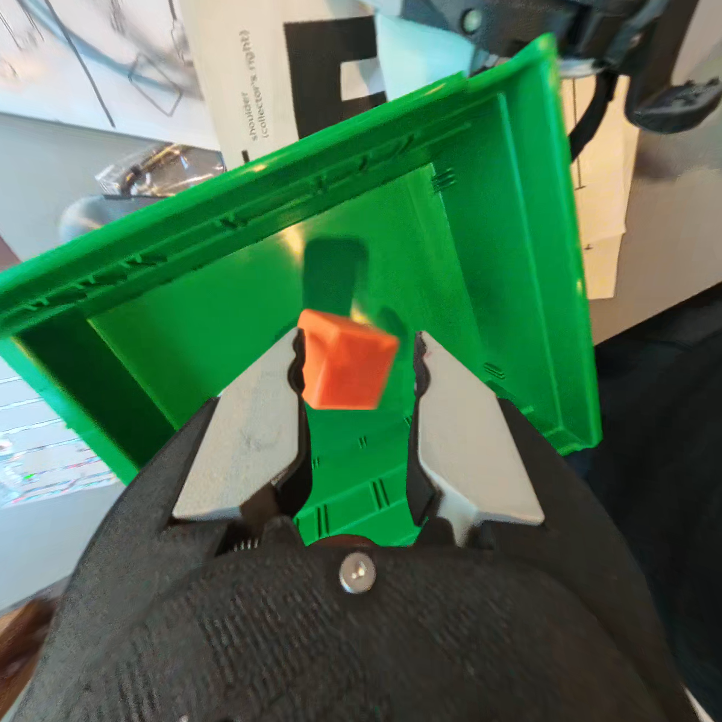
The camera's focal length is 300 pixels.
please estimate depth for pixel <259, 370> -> Its depth is about 10.4 cm.
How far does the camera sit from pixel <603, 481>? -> 28.0 cm, roughly.
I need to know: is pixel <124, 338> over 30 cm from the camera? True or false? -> False
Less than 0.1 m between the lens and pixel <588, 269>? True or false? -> False
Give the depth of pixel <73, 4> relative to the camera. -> The camera is 16.3 cm from pixel <73, 4>.
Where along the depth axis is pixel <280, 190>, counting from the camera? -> About 13.9 cm.
